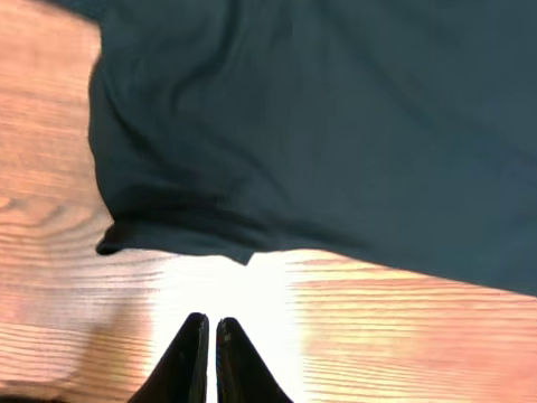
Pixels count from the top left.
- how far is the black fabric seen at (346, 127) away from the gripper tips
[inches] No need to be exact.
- 10 in
